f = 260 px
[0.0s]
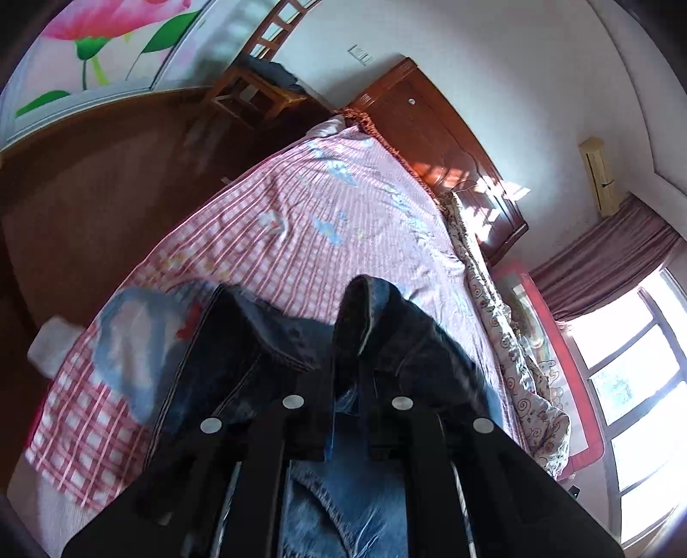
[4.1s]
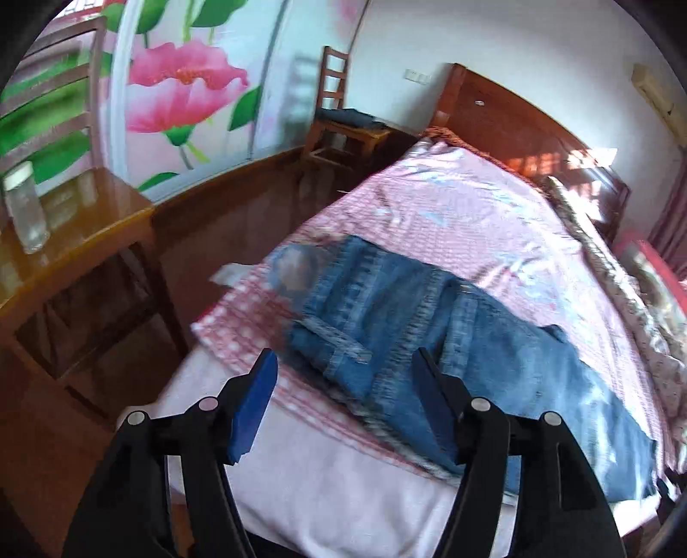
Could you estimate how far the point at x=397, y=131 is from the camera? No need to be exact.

1.34 m.

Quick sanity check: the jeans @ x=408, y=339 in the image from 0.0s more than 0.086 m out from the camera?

Yes.

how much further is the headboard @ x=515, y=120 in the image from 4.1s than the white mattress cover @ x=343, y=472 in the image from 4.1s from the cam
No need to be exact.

The headboard @ x=515, y=120 in the image from 4.1s sits 1.12 m further back.

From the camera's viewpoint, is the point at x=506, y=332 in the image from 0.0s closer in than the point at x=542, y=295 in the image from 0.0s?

Yes.

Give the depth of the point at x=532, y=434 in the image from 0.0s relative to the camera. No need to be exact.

I'd say 0.69 m.

